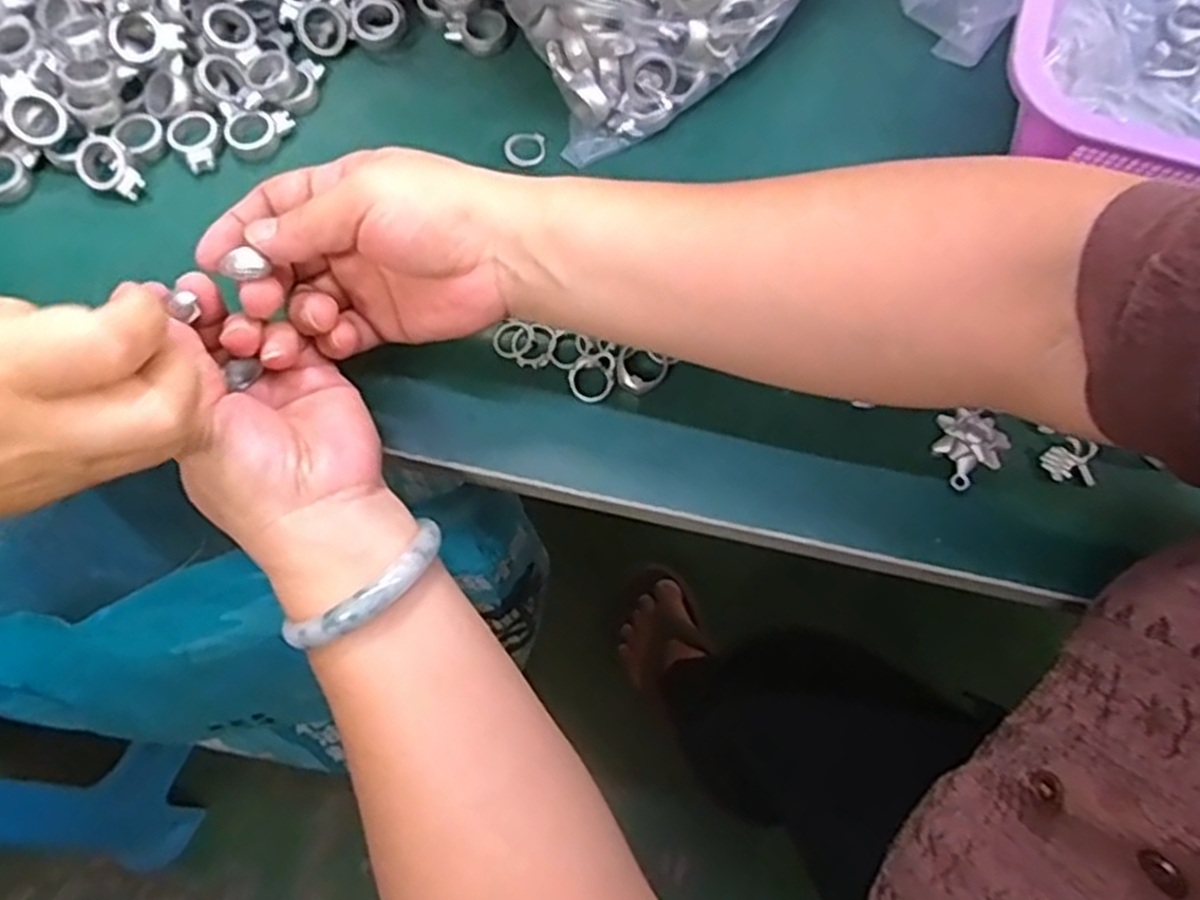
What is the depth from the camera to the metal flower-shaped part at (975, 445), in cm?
35.9
